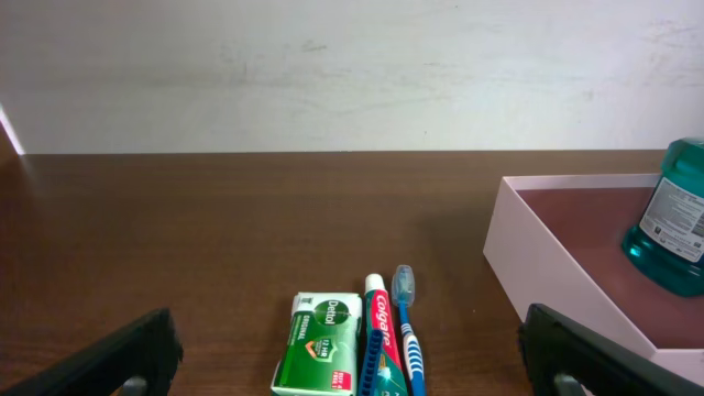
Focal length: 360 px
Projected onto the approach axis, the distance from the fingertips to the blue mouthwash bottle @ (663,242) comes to 21 cm.
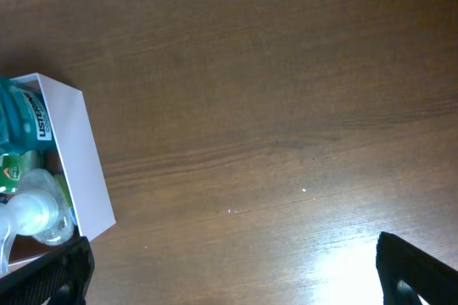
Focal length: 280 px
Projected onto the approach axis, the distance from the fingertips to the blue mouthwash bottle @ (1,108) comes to 17 cm.
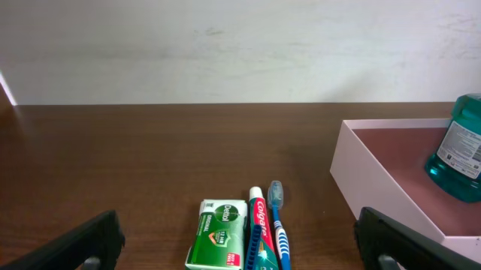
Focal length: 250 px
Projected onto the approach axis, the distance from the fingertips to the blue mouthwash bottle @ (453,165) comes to 21 cm.
